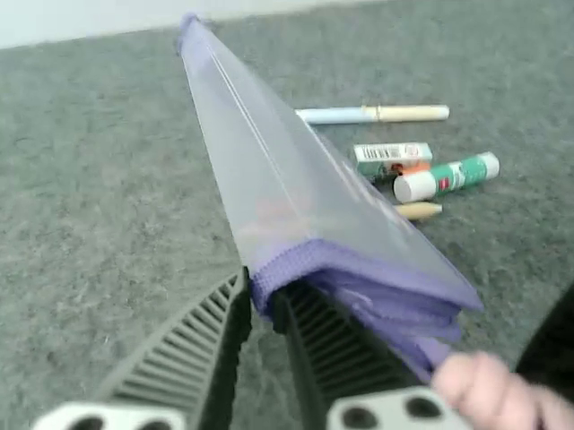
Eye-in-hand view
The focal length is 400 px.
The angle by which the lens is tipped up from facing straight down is 40°.
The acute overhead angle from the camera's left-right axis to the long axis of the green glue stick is 22°.
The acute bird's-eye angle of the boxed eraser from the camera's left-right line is 10°.
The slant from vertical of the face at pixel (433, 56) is 90°.
